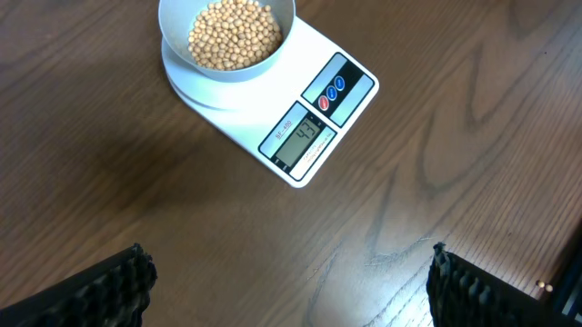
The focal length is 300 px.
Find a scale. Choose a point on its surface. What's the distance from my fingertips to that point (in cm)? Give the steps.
Where the fingertips would meet: at (290, 268), depth ≈ 9.5 cm
Scale: at (285, 113), depth ≈ 30.8 cm
Ahead = object depth - fingertip depth = 30.8 - 9.5 = 21.3 cm
Right of the fingertips ≈ -0.7 cm
Down from the fingertips ≈ -8.7 cm
Total distance = sqrt(ahead^2 + right^2 + down^2) = sqrt(21.3^2 + (-0.7)^2 + (-8.7)^2) = 23.0 cm
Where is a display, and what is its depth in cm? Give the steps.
Position in the image: (306, 132)
Edges: (283, 161), (313, 123)
Apparent size = sqrt((313 - 283)^2 + (161 - 123)^2) = 48 px
Actual size ≈ 5.1 cm
Distance = focal length * actual size / apparent size = 300 * 5.1 / 48 = 31.9 cm
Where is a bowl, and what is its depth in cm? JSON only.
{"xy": [183, 17], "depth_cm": 28.4}
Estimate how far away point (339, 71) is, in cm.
32.1
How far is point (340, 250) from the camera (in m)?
0.306
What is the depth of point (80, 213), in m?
0.300
